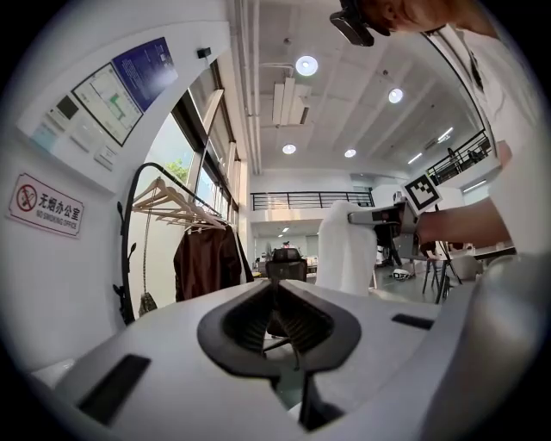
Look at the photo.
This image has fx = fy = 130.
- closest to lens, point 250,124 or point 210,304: Point 210,304
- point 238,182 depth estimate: 14.6 feet
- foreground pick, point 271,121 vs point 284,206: Point 271,121
